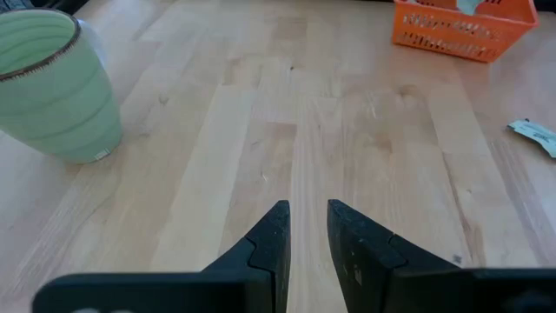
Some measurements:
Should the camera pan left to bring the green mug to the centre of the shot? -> yes
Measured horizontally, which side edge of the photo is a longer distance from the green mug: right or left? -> right
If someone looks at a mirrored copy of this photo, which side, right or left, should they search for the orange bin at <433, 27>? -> left
